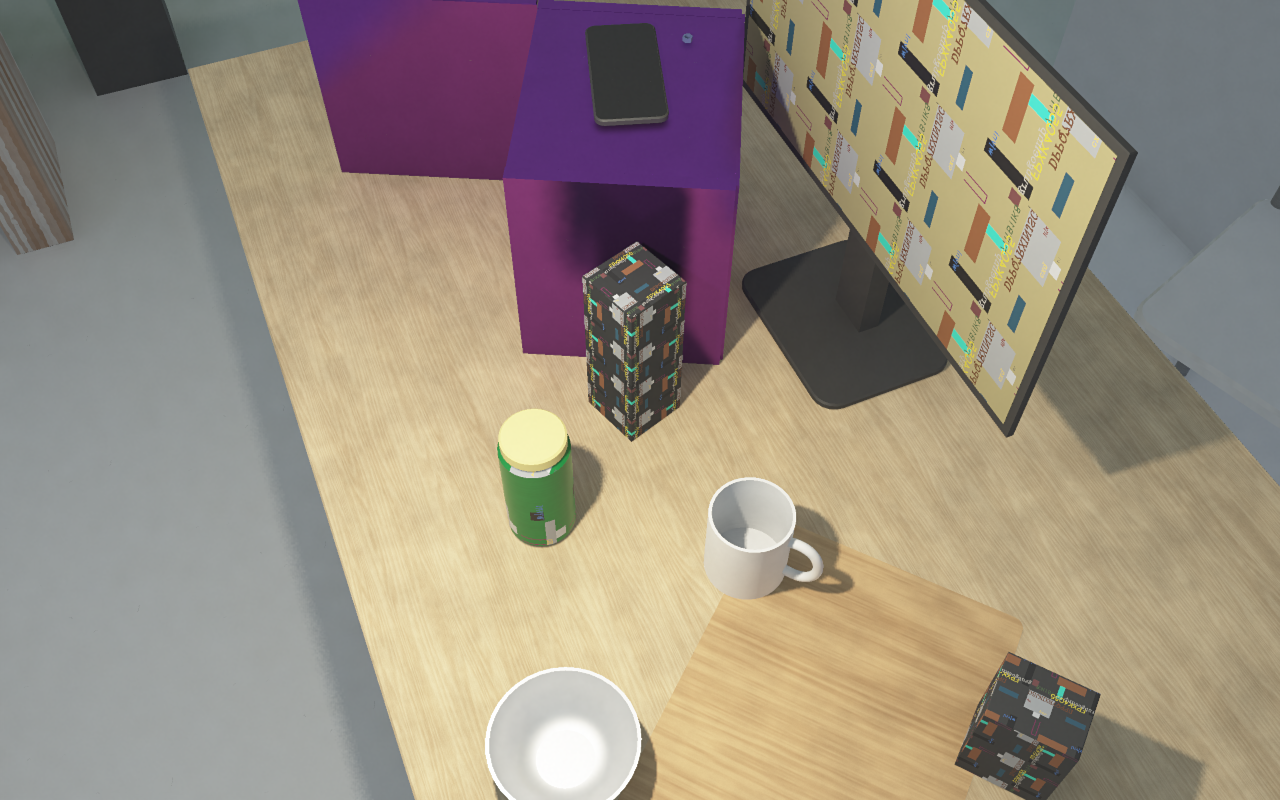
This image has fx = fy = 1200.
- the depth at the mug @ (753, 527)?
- Around 122.4 cm.
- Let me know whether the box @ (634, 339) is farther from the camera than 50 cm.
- yes
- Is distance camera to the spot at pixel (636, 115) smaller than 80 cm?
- no
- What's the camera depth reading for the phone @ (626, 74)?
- 123.6 cm from the camera.
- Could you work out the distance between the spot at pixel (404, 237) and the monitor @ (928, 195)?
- roughly 66.2 cm
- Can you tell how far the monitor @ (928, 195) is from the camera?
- The depth is 111.9 cm.
